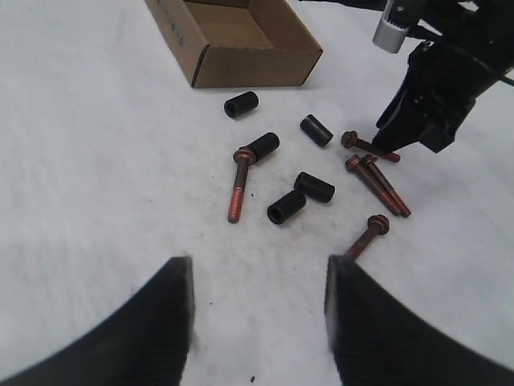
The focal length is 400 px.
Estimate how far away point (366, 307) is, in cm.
8.7
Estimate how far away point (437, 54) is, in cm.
31.1
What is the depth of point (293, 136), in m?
0.394
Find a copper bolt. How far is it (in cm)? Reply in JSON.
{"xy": [354, 165], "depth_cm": 38.7}
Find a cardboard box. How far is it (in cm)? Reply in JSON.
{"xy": [220, 55], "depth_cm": 36.1}
